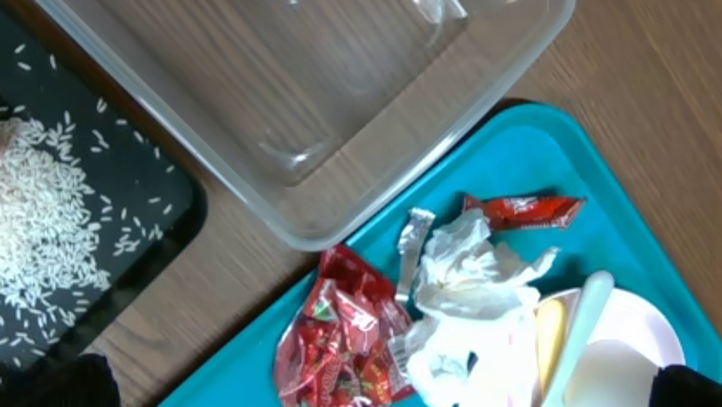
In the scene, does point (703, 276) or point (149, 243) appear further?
point (703, 276)

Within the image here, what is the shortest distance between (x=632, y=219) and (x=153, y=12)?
0.336 meters

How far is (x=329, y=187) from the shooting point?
349mm

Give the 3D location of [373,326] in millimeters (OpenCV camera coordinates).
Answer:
(8, 71, 330)

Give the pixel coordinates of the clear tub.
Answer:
(350,47)

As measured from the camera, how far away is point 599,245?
0.399 meters

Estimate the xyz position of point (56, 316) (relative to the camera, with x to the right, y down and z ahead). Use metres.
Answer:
(-0.173, 0.064, 0.328)

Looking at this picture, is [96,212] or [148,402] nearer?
[96,212]

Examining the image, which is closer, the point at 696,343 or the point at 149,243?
the point at 149,243

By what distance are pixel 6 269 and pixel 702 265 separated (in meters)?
0.476

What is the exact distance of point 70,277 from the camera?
0.326m

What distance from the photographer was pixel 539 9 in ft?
0.892

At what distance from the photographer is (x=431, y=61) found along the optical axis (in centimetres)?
35.1

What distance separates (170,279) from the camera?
1.125 ft

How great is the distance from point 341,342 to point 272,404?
67 mm

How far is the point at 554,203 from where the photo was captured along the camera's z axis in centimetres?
36.5

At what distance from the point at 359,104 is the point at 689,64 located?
0.247 m

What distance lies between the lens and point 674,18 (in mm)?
384
